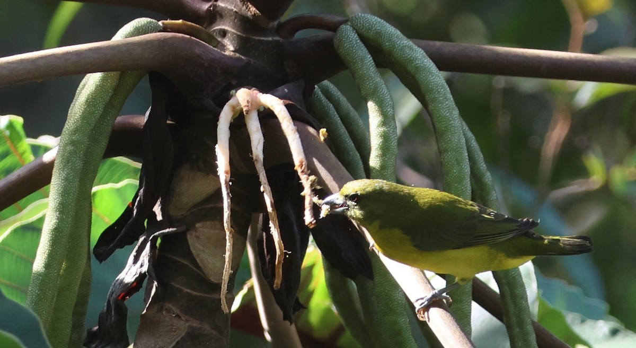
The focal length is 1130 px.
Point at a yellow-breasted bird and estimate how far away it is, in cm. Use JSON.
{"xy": [444, 230], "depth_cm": 49.5}
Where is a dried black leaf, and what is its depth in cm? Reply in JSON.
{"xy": [147, 174], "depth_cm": 40.2}
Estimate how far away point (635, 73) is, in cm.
43.3
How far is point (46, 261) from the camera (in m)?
0.357
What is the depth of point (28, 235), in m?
0.463
